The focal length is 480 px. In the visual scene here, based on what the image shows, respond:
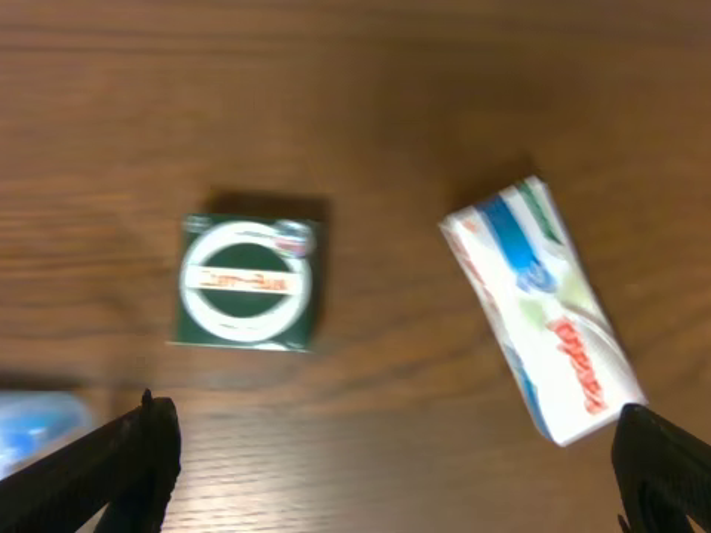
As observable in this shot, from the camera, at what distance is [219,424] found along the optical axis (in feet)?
0.833

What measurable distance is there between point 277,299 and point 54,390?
0.428ft

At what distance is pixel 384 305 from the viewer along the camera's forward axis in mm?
252

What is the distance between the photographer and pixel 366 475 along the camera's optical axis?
251 millimetres

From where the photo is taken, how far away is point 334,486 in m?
0.252

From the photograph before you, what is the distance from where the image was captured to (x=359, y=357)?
0.252 metres

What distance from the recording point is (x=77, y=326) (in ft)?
0.847

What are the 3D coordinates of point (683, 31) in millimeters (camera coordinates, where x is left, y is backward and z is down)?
(-184, -253, -132)

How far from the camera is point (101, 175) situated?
260 millimetres

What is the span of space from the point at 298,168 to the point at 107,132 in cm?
10.1

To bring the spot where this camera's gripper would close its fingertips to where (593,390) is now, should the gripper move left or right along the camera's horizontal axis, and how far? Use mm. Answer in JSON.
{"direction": "right", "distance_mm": 104}

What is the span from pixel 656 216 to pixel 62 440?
332 mm

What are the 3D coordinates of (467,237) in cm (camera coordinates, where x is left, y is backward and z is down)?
(-5.4, -22.9, -1.4)

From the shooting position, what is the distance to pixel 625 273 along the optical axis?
0.249 m

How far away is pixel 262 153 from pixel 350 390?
13.2 centimetres

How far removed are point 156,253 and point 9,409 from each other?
0.332 feet

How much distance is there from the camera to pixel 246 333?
9.05 inches

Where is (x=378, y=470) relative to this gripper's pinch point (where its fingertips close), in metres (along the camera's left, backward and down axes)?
(-0.005, -0.156, 0.072)

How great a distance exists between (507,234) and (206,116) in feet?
0.548

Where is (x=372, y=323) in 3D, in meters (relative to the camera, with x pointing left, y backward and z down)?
(-0.009, -0.252, 0.030)

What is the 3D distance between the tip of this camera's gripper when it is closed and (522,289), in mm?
150

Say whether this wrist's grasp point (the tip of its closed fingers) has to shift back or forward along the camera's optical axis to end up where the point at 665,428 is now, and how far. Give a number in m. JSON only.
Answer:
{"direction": "back", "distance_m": 0.018}
